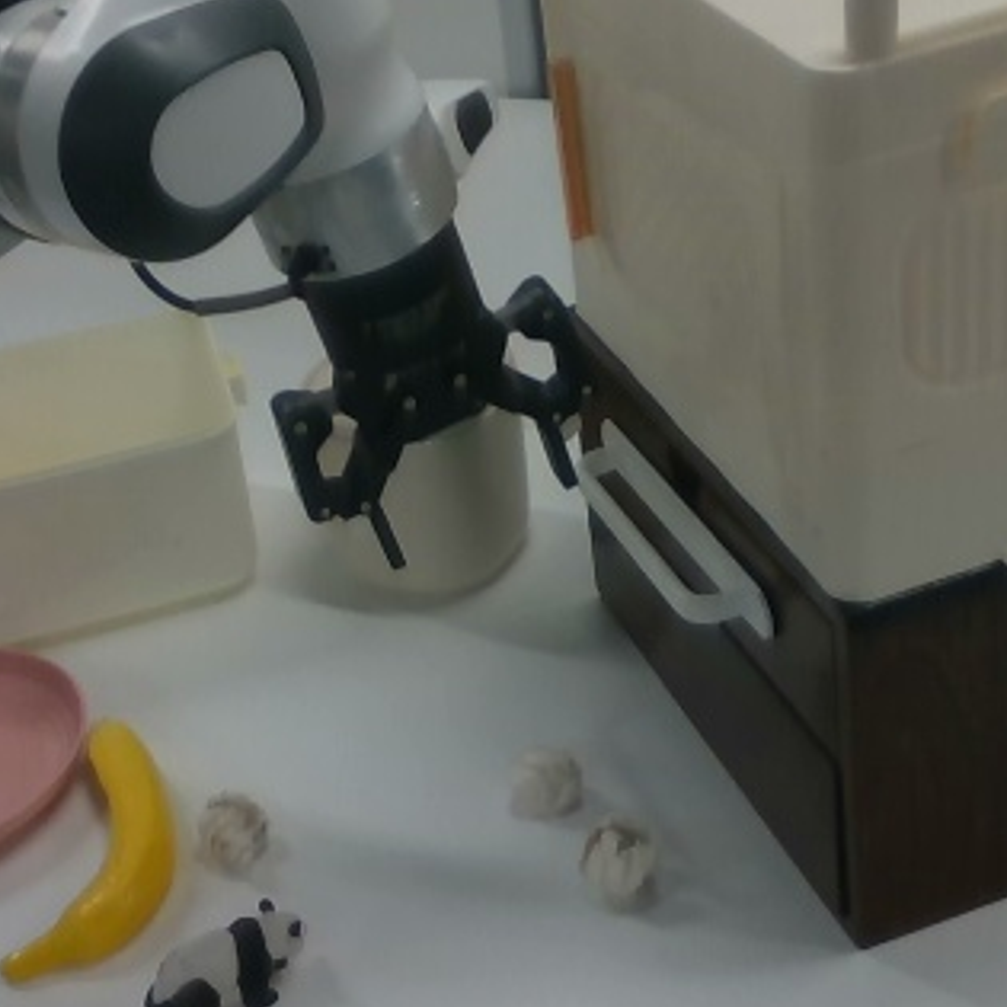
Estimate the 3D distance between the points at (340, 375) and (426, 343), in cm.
5.0
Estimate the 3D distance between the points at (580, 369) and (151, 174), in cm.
26.8
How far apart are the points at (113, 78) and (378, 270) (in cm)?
17.7
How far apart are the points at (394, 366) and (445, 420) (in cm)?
5.9
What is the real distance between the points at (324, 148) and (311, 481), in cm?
17.3
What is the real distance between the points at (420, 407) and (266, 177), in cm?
17.2
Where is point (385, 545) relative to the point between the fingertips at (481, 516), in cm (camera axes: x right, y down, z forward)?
-4.5, 1.4, -2.3
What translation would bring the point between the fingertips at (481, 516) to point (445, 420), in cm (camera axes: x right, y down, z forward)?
-1.6, -4.4, -4.8
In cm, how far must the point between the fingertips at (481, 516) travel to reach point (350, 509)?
7.0
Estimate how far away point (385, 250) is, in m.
0.802
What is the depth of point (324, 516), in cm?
89.6
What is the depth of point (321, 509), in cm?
89.5
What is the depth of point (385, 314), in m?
0.826
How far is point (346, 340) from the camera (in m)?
0.841
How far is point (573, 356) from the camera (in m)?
0.896
